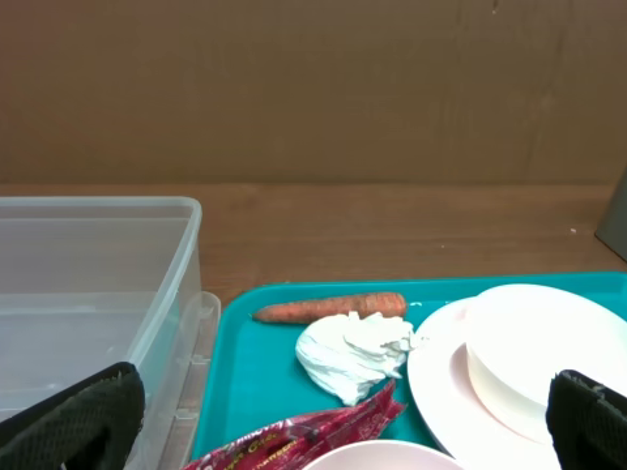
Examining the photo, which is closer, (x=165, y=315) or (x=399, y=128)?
(x=165, y=315)

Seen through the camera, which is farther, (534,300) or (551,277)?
(551,277)

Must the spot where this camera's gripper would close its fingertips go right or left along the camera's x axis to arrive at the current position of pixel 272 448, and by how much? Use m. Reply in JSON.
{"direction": "left", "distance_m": 0.029}

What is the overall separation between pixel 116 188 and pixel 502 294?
20.50 inches

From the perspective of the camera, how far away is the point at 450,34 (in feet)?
1.694

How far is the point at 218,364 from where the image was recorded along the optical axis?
11.88 inches

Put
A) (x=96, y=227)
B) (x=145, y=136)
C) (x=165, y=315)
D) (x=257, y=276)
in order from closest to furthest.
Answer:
(x=165, y=315), (x=96, y=227), (x=257, y=276), (x=145, y=136)

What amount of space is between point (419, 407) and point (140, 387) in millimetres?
202

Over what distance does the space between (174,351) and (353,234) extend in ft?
0.830

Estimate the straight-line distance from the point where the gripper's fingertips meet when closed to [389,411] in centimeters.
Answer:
18.1

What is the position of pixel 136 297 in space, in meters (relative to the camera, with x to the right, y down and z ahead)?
(-0.152, 0.054, 0.379)

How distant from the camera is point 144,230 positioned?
33.8 centimetres

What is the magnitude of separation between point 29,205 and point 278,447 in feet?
0.840

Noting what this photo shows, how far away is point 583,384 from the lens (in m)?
0.079

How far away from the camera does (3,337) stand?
350mm

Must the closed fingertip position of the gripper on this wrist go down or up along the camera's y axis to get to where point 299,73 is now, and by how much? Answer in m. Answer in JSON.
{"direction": "up", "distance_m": 0.240}

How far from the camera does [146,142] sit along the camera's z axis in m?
0.592

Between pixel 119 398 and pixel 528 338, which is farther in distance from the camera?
pixel 528 338

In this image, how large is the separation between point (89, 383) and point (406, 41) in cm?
53.9

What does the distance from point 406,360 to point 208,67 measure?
431 millimetres

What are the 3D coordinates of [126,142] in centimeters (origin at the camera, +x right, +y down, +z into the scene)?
(-25.1, -12.4, 59.2)

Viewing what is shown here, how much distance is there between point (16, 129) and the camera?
0.586 meters

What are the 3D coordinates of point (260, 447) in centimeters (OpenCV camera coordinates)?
(-2.8, 11.3, 22.8)

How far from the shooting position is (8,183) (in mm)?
625

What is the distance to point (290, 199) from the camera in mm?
570

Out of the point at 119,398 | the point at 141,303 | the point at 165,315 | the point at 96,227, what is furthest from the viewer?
the point at 141,303

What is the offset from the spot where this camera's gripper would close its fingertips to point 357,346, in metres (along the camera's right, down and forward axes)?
(0.023, 0.041, 0.188)
